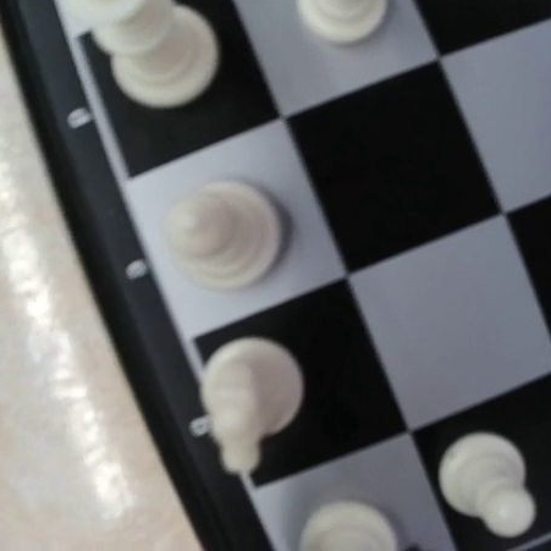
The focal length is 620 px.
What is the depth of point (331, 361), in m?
0.114
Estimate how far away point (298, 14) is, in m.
0.113
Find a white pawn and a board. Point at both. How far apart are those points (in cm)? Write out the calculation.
White pawn: pixel (481, 468), depth ≈ 10.8 cm
Board: pixel (484, 172), depth ≈ 11.3 cm
Gap in the image plane ≈ 5.4 cm
Depth gap = 11.3 - 10.8 = 0.5 cm
Straight-line distance = √(gap in the image plane² + depth gap²) = √(5.4² + 0.5²) = 5.4 cm
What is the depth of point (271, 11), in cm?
11.3
